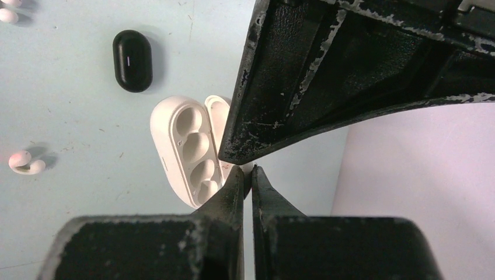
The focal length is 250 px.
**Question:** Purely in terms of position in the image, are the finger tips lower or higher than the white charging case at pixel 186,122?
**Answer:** Lower

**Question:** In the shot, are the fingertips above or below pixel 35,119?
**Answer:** Below

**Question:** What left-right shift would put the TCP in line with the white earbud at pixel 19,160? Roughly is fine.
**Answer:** Left: 9 inches

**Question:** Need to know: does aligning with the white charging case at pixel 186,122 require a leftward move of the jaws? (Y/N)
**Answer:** Y

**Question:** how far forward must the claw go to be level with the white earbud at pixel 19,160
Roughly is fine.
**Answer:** About 2 inches

